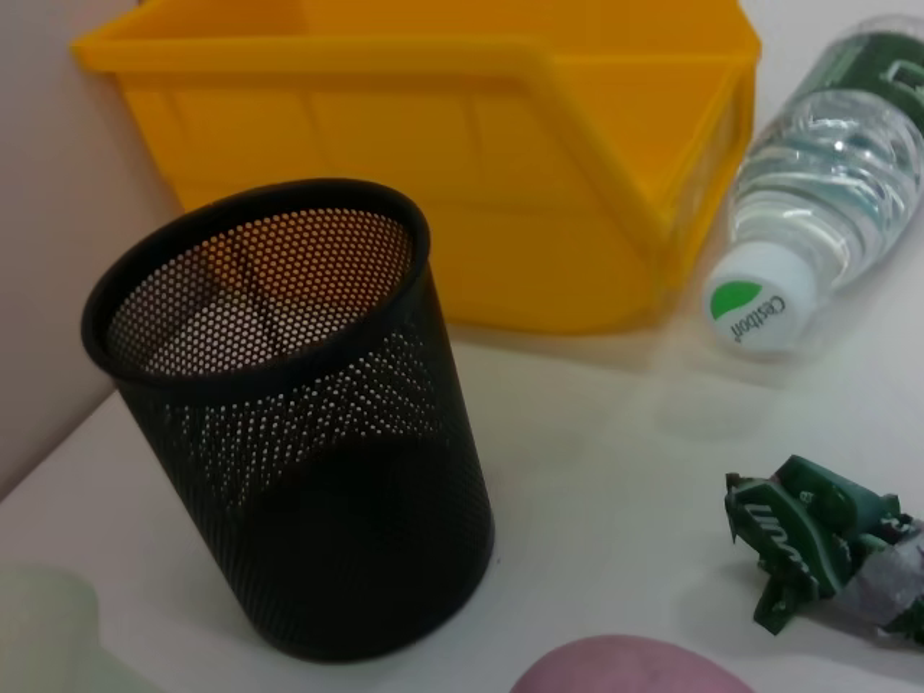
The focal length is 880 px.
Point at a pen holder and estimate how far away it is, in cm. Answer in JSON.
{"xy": [305, 478], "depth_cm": 20.0}
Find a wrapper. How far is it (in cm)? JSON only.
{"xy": [823, 555], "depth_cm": 21.1}
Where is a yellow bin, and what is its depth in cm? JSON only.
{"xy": [435, 160], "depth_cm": 29.0}
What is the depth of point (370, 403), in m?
0.20
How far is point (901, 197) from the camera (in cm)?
30.2
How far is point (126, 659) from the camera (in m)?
0.25
